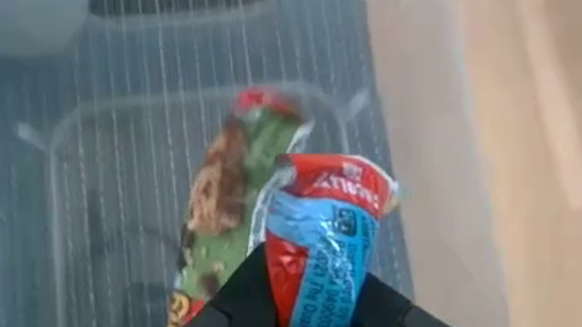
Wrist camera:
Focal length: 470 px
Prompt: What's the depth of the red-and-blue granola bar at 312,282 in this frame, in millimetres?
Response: 76 mm.

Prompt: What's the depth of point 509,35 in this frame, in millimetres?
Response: 219 mm.

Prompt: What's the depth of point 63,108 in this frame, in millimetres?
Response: 187 mm.

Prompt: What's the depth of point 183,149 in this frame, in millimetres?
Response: 190 mm.

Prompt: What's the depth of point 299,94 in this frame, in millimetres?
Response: 199 mm.

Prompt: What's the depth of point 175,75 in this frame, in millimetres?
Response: 196 mm.

